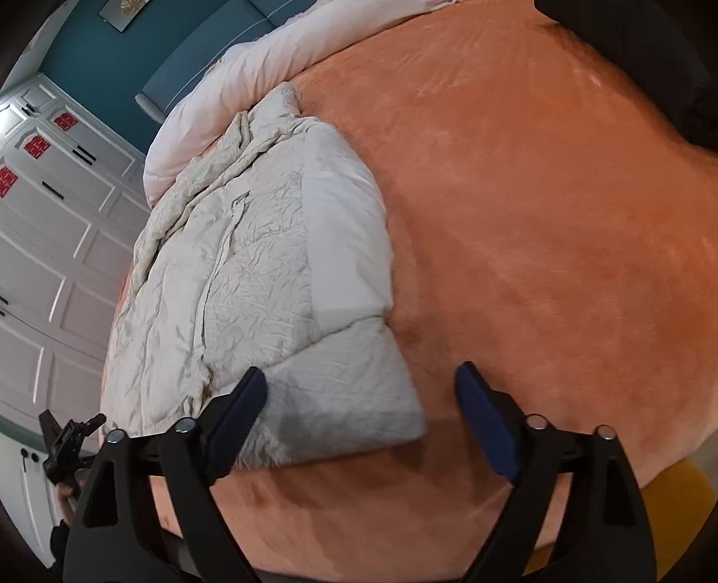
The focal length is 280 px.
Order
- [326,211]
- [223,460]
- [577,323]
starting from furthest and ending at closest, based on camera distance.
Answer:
[326,211]
[577,323]
[223,460]

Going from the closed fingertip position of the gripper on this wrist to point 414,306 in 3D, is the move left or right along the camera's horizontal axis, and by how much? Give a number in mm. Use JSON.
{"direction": "right", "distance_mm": 29}

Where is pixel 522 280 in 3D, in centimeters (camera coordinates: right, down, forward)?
(8.0, -0.5, 11.7)

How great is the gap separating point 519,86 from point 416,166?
0.477 ft

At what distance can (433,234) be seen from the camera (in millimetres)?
155

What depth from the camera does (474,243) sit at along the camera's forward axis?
0.455 ft

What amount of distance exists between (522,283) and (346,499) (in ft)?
0.46

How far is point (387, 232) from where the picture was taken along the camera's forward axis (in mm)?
170

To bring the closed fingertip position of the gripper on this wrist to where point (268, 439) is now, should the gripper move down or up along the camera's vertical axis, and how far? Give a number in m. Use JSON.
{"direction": "down", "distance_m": 0.039}

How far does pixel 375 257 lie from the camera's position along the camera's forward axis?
156 millimetres

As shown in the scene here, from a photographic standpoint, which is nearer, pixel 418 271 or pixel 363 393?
pixel 363 393

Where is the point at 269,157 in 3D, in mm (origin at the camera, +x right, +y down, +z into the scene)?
(-97, -145, 265)

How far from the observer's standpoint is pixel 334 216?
172 millimetres

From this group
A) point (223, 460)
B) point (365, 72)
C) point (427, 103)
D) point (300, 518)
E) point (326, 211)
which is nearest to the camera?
point (223, 460)

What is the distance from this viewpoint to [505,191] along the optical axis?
0.14 metres

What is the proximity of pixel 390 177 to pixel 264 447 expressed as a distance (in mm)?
197

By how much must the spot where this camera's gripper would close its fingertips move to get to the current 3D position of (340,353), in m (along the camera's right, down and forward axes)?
(-0.009, -0.006, 0.000)

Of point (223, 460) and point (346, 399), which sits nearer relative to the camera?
point (223, 460)

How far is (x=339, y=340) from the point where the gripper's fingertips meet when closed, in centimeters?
1.6

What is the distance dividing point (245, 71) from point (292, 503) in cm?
97.0

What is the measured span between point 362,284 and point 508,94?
21.8 centimetres

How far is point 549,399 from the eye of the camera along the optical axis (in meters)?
0.09

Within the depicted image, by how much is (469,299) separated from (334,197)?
111 millimetres

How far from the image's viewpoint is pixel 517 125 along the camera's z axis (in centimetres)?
15.2

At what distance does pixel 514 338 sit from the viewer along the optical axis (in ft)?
0.36

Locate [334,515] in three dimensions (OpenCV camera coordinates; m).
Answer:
(-0.012, 0.120, 0.110)

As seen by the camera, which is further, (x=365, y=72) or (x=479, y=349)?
(x=365, y=72)
